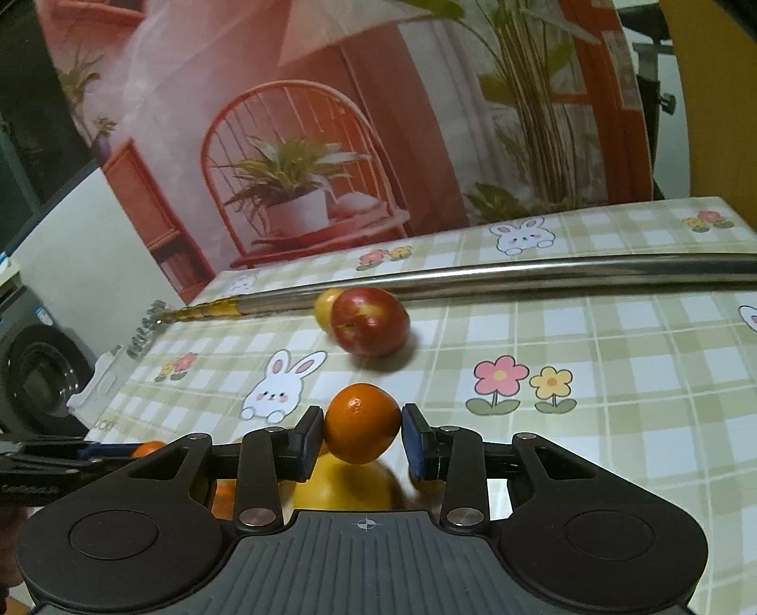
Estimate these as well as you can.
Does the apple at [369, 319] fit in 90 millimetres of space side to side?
Yes.
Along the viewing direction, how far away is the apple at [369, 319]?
294 millimetres.
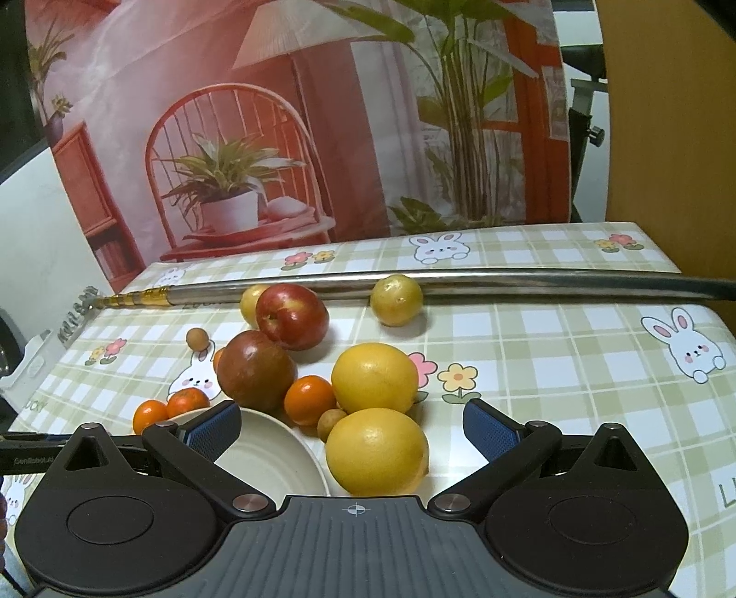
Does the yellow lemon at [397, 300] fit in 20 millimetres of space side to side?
No.
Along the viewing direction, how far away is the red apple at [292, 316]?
305 millimetres.
